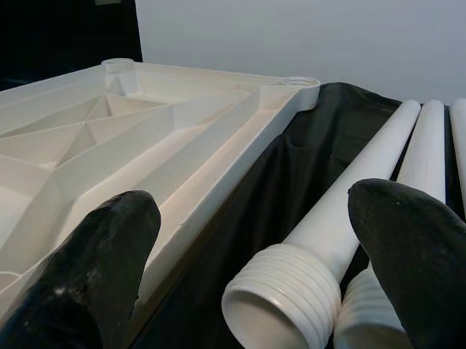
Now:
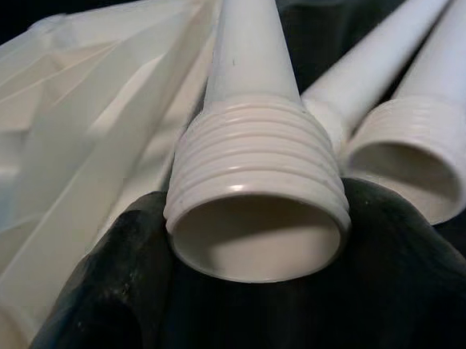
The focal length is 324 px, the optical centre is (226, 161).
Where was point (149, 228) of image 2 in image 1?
on the gripper
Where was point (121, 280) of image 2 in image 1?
on the gripper
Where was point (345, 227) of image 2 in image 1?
out of view
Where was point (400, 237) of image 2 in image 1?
on the gripper
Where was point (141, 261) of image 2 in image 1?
on the gripper
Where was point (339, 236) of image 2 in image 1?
out of view
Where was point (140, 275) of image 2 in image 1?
on the gripper
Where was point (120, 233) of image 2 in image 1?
on the gripper
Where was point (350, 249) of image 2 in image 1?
out of view
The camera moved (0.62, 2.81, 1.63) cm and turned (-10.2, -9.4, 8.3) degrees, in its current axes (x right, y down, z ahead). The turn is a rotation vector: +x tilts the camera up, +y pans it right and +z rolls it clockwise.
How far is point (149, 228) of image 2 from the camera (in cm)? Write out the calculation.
Same point in image 1: it moves with the camera, so can't triangulate
Depth by eye ≈ 7.0 cm
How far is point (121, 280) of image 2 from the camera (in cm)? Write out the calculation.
Same point in image 1: it moves with the camera, so can't triangulate
Depth by eye ≈ 6.0 cm
